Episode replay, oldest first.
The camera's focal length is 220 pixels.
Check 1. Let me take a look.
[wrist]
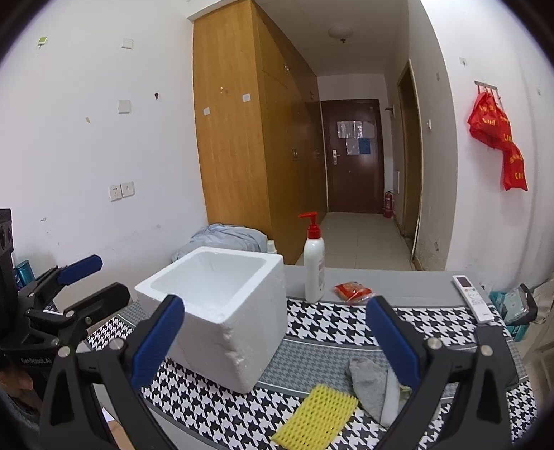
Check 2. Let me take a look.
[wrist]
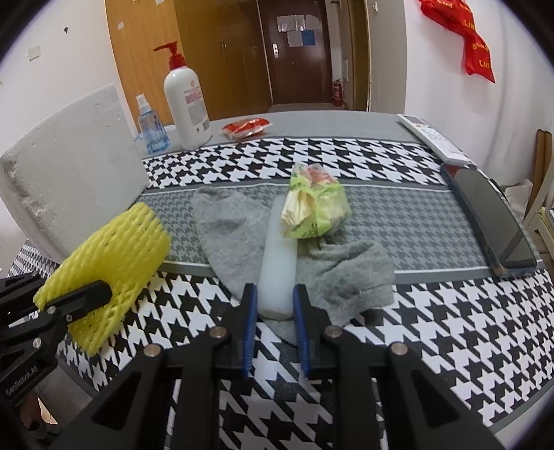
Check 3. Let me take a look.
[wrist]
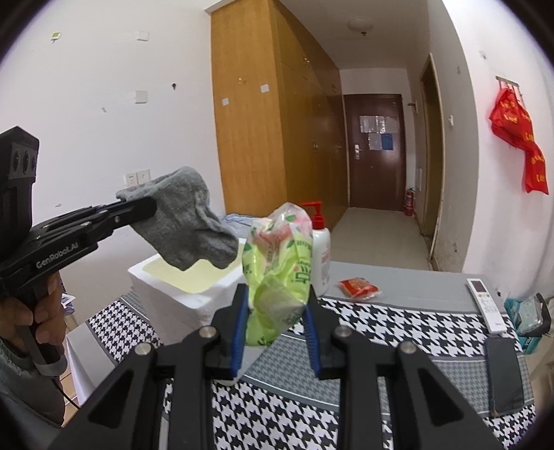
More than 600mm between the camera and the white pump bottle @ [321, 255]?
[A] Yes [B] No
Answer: [B]
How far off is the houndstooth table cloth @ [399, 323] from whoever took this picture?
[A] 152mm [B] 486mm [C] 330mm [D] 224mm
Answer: [C]
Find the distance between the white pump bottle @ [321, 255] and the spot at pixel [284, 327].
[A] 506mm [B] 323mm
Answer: [B]
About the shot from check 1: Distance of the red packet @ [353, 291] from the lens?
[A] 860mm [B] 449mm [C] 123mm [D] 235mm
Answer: [B]
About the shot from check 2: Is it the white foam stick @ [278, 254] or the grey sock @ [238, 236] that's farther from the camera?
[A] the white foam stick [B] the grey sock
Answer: [B]
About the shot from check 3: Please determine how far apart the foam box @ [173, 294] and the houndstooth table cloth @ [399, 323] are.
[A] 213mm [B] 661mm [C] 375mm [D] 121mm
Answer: [C]
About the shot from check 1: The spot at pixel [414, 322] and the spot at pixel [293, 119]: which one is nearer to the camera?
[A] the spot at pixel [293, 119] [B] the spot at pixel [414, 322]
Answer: [B]
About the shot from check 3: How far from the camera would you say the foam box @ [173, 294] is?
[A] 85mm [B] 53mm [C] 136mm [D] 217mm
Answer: [D]
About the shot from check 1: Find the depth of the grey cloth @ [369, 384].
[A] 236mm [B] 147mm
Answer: [A]
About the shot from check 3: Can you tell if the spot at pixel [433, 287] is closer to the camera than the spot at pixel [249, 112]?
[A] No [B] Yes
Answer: [B]
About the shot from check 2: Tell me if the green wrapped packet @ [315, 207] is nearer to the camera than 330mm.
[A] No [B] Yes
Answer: [B]
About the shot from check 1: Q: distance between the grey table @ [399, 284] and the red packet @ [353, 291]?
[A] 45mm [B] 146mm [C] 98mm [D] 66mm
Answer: [B]
